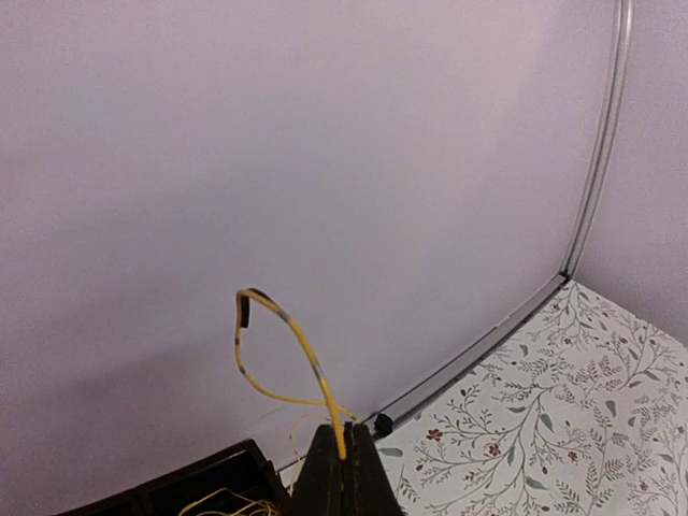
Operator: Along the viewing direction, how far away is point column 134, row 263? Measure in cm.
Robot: 18.0cm
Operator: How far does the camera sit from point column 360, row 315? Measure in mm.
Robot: 321mm
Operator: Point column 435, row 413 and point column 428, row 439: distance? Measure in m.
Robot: 0.040m
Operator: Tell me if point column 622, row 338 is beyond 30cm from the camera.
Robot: Yes
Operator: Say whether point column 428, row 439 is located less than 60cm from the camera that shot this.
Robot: Yes
